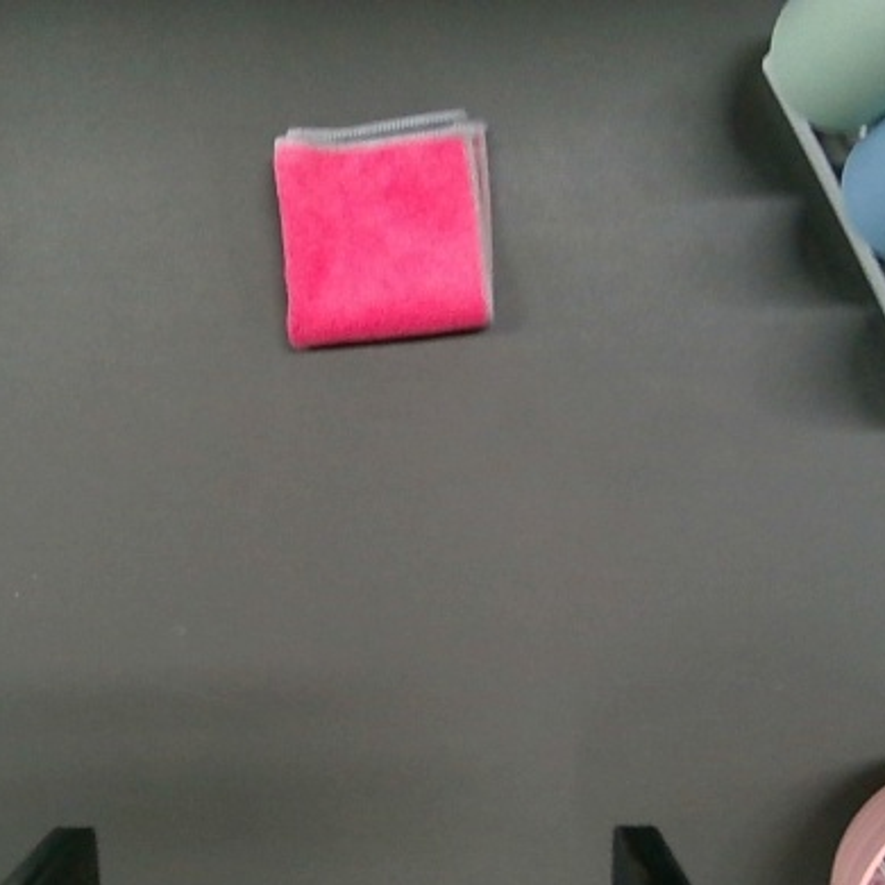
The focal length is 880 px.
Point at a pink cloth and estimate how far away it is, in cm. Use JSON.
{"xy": [382, 203], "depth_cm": 49.9}
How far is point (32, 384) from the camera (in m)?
0.549
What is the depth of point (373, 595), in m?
0.556
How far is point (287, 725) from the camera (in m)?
0.573
